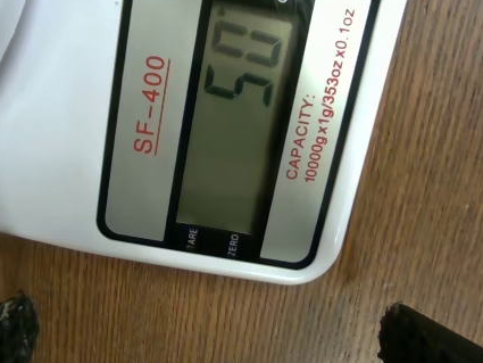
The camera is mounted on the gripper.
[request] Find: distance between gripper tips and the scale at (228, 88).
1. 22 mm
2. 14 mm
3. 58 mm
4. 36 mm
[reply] 3
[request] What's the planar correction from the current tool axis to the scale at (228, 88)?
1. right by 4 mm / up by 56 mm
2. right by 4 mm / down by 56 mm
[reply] 1
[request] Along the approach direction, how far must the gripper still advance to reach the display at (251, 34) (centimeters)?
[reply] 2.0 cm
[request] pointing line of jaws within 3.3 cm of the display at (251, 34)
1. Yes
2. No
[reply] 2
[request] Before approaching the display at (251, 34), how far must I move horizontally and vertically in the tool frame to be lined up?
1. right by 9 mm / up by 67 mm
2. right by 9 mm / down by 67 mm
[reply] 1
